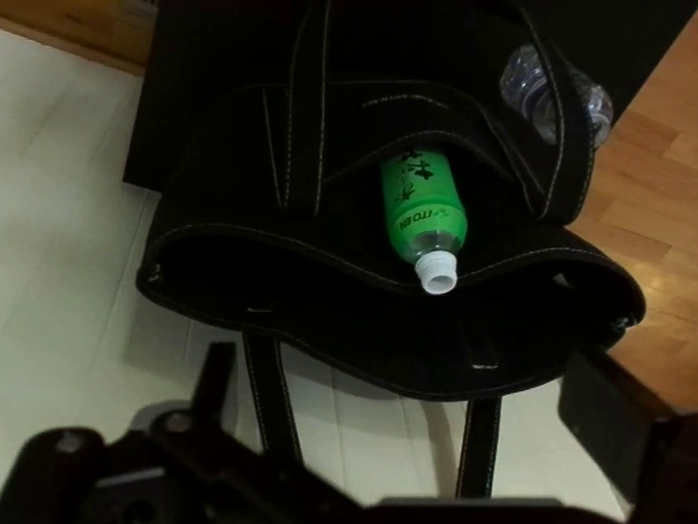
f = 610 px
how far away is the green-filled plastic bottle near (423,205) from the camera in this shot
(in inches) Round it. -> Around 19 inches.
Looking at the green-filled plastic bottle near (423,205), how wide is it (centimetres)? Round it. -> Around 6 centimetres.
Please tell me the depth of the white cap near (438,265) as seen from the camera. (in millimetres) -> Around 473 millimetres.
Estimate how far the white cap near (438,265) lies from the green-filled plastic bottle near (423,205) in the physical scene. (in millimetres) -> Around 54 millimetres.
